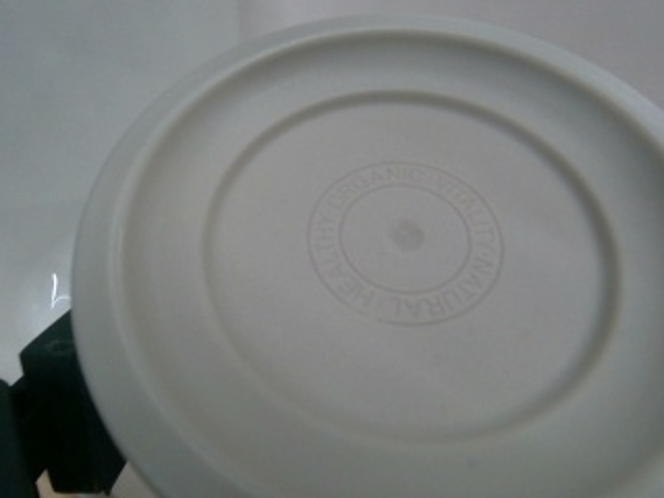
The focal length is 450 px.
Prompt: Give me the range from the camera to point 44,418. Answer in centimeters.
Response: Around 6.9 centimeters.

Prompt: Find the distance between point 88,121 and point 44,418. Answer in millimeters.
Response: Straight line: 99 millimeters.

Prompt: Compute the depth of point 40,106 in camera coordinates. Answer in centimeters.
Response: Depth: 12.5 centimeters.

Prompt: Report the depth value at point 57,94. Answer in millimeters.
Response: The depth is 127 millimeters.

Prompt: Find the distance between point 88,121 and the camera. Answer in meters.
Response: Approximately 0.138 meters.

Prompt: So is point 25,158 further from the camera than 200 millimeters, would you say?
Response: No

